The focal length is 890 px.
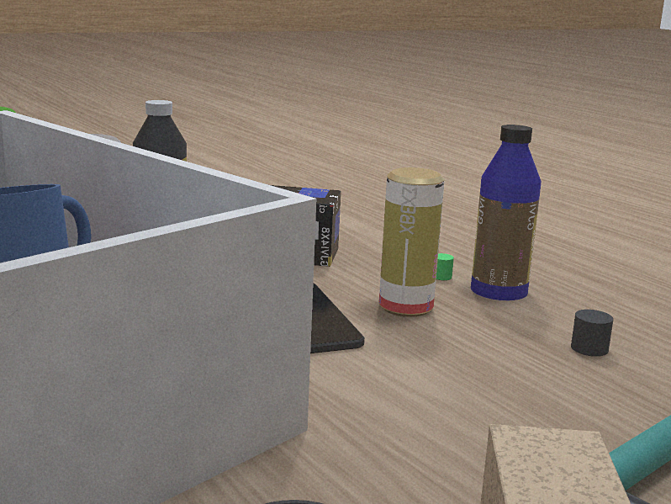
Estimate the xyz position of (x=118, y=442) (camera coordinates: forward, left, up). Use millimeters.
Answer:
(503, 123, -108)

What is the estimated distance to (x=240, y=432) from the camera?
0.577 m

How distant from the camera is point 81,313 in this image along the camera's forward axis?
46.2 centimetres

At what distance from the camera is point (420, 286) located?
2.713ft

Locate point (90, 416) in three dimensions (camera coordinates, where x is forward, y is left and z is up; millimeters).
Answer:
(483, 133, -89)

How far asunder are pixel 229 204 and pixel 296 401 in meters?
0.145

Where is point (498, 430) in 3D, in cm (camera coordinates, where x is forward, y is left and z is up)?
(49.7, -9.1, -10.0)

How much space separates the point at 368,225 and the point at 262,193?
535 millimetres

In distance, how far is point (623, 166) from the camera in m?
1.532

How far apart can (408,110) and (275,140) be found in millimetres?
486

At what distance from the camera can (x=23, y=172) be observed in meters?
0.806

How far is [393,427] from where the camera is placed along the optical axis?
2.095ft

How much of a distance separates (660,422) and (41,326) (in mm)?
417

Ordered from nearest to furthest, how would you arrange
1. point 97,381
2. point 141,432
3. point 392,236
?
point 97,381 < point 141,432 < point 392,236

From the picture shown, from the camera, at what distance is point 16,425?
0.449m

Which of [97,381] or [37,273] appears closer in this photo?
[37,273]

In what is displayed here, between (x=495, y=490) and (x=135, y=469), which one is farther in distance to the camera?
(x=135, y=469)

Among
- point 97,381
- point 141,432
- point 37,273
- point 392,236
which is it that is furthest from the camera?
point 392,236

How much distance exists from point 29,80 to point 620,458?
1.947 meters

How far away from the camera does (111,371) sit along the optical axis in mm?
486

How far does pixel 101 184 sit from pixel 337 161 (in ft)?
2.546

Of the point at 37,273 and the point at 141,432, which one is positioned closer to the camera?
the point at 37,273

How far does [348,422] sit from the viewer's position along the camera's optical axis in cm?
64.3
